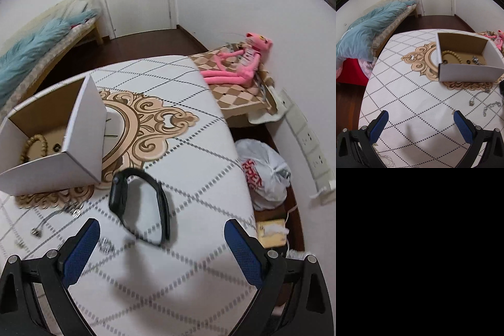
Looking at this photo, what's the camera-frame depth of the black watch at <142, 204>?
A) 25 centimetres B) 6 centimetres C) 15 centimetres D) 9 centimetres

C

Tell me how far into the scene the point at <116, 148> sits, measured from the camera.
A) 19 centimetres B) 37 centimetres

A

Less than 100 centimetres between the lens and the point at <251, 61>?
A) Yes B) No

A

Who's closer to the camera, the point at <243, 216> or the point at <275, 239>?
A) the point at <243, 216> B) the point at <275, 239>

A

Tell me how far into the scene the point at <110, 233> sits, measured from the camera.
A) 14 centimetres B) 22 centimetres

A

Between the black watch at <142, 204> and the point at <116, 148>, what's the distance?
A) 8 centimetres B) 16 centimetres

A

